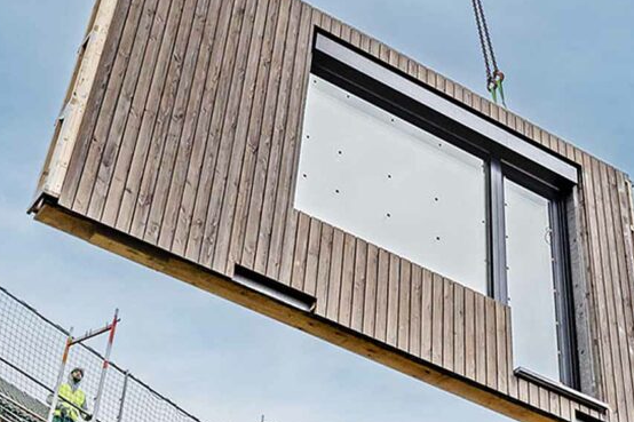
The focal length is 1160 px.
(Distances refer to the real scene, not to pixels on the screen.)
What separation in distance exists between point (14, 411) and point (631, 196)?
23.5 ft

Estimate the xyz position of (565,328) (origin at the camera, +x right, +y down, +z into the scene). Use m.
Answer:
(2.38, 1.13, 11.00)

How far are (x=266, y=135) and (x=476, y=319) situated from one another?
96.3 inches

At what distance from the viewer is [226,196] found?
29.9 feet

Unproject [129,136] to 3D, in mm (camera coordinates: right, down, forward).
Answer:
(-1415, -564, 8814)

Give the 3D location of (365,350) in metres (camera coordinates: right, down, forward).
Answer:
(0.40, 1.14, 9.49)

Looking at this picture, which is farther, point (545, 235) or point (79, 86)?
point (545, 235)

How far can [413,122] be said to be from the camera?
1098 cm

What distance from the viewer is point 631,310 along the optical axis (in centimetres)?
1136

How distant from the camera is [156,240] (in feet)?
28.0

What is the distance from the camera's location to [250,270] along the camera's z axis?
8902 millimetres

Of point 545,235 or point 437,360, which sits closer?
point 437,360

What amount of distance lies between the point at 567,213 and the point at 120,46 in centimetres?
500

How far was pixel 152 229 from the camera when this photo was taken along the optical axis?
8573 millimetres

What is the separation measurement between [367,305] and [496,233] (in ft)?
6.50

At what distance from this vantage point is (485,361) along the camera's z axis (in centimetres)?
990

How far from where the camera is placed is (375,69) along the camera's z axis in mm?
10789

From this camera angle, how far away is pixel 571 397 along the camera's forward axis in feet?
33.7

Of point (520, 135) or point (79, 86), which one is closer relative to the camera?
point (79, 86)

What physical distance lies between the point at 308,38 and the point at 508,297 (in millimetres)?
2984

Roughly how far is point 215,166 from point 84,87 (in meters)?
1.19
